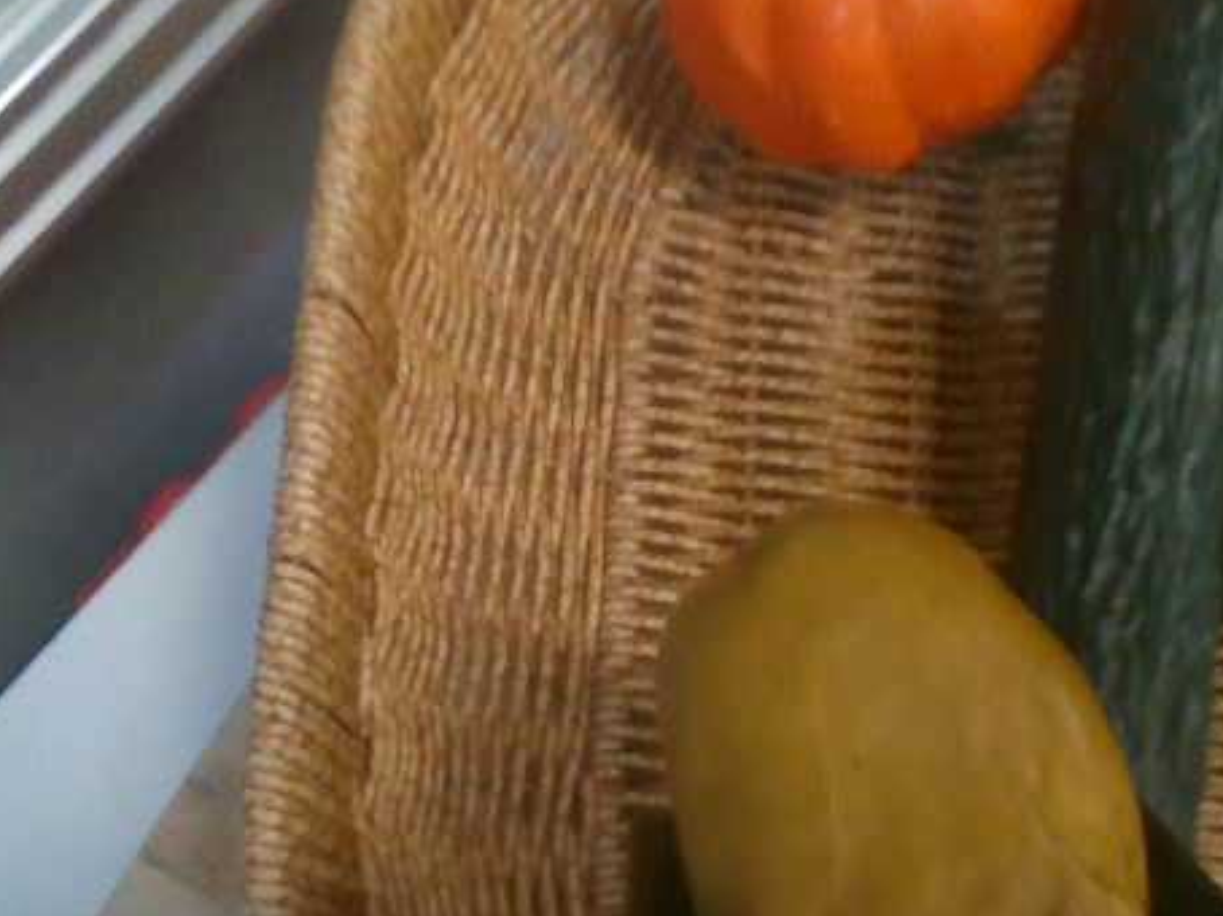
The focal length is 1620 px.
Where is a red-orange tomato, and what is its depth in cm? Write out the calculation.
Position in the image: (876, 55)
Endpoints: (685, 74), (1038, 74)
Size in the image = 1038 - 685 = 353 px
True size ≈ 6.4 cm
Depth = focal length * true size / size in the image = 1620 * 6.4 / 353 = 29.4 cm
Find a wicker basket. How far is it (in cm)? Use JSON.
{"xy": [453, 567], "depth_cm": 30.2}
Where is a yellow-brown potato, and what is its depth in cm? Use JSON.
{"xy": [914, 836], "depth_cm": 15.0}
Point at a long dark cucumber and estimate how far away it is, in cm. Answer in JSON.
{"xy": [1167, 381], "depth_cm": 26.0}
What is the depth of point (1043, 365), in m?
0.274
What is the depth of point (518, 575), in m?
0.304
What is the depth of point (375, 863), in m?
0.282
